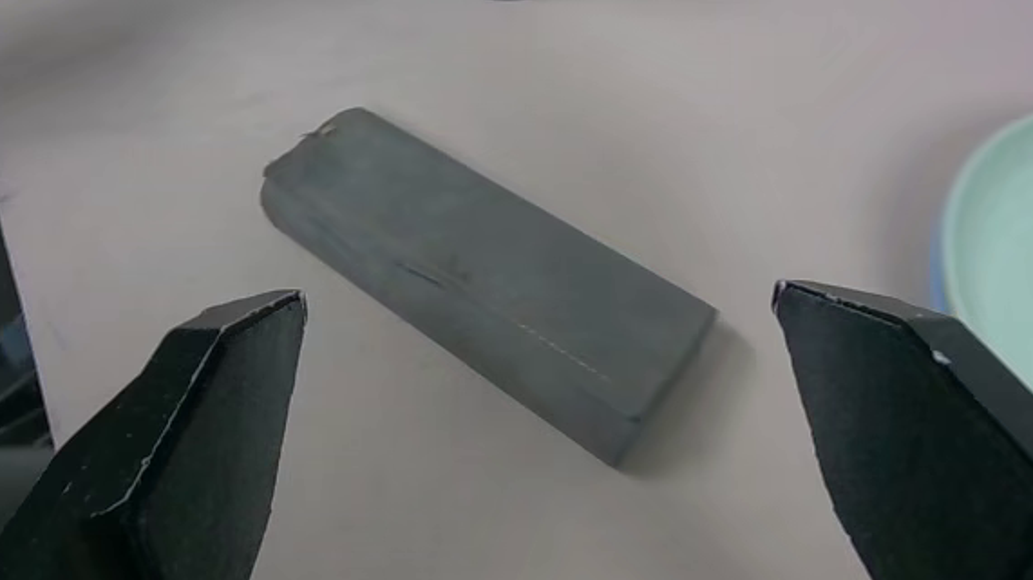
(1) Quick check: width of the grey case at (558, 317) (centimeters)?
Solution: 5.5cm.
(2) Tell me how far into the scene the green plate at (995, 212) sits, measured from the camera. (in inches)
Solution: 9.9in.
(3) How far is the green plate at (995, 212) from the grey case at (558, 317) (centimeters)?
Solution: 17.0cm.
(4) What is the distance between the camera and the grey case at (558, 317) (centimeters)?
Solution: 21.6cm.
